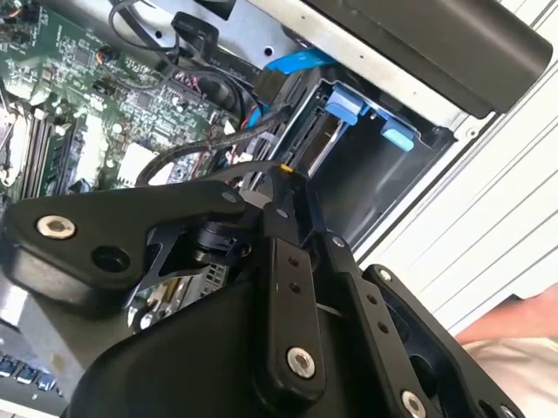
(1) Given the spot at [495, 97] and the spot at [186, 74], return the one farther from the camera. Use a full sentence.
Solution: Between the spot at [495, 97] and the spot at [186, 74], the greater distance from the camera belongs to the spot at [186, 74].
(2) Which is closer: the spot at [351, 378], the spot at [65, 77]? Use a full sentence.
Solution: Measured from the camera, the closer of the spot at [351, 378] and the spot at [65, 77] is the spot at [351, 378].
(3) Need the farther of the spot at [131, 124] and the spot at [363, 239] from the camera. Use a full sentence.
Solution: Looking at the spot at [131, 124] and the spot at [363, 239], the one further back is the spot at [131, 124].
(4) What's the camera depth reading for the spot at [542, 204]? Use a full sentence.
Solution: From where the picture was taken, the spot at [542, 204] is about 34.2 centimeters away.
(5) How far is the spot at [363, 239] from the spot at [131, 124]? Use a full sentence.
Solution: The straight-line distance between the spot at [363, 239] and the spot at [131, 124] is 24.4 centimeters.
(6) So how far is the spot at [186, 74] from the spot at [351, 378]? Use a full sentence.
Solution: The actual distance between the spot at [186, 74] and the spot at [351, 378] is close to 27.9 centimeters.
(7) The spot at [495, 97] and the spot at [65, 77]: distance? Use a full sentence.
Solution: The segment joining the spot at [495, 97] and the spot at [65, 77] has a length of 33.2 centimeters.
